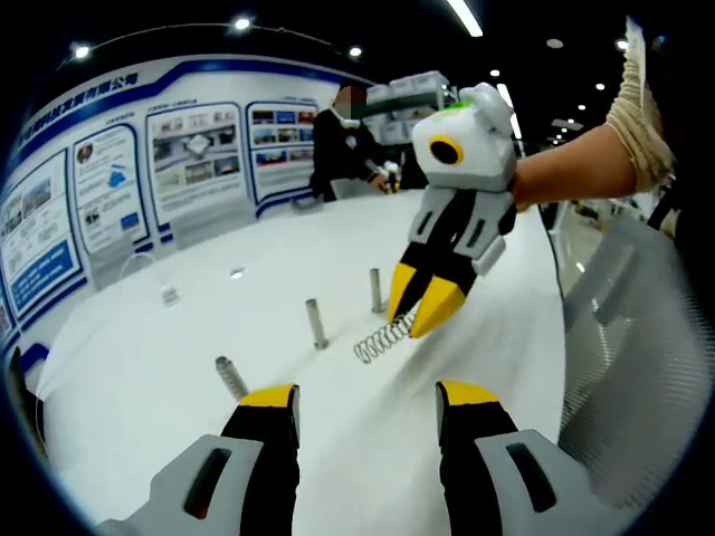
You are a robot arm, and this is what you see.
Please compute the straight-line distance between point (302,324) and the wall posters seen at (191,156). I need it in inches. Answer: 83.5 in.
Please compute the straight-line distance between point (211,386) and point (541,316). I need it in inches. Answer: 15.9 in.
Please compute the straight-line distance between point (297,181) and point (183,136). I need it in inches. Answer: 54.0 in.
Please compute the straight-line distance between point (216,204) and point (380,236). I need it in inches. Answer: 33.1 in.
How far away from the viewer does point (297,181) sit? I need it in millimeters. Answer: 2437 mm.
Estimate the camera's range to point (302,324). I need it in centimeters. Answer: 29.3 cm.
